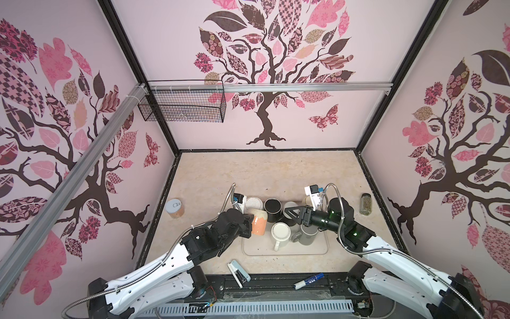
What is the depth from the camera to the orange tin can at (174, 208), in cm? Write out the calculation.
Physical span ≈ 10.0 cm
Opposite edges: (174, 198), (174, 219)
Span in pixels = 219 − 198 = 21 px
Focal length ≈ 190 px
Distance = focal length × physical span / span in pixels = 190 × 10.0 / 21 = 90.5 cm
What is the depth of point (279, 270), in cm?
79.6
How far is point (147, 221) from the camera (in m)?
0.965
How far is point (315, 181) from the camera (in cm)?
108.7
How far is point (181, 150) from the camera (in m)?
1.267
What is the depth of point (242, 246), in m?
0.845
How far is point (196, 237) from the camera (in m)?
0.516
